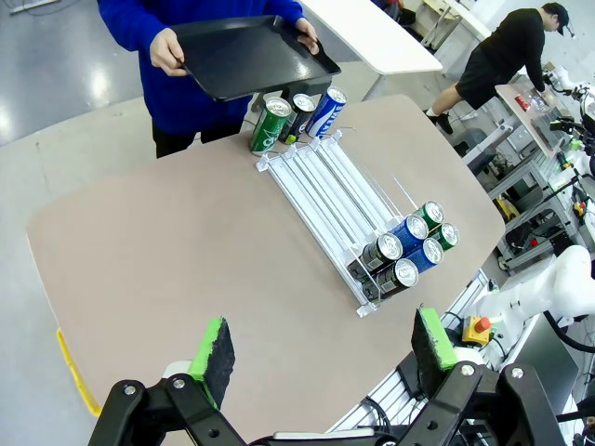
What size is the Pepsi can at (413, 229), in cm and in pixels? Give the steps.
Real span ≈ 6.2 cm
Edge pixels: (400, 242), (424, 220)
Apparent span = √((424 - 400)² + (242 - 220)²) = 33 px
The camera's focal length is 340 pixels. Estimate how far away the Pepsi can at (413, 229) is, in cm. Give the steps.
Depth = focal length × real span / apparent span = 340 × 6.2 / 33 = 63.9 cm
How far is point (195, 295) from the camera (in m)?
0.53
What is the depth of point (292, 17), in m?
0.77
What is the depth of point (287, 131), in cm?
71.9
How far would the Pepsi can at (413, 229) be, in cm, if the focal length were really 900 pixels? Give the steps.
Depth = focal length × real span / apparent span = 900 × 6.2 / 33 = 169.1 cm
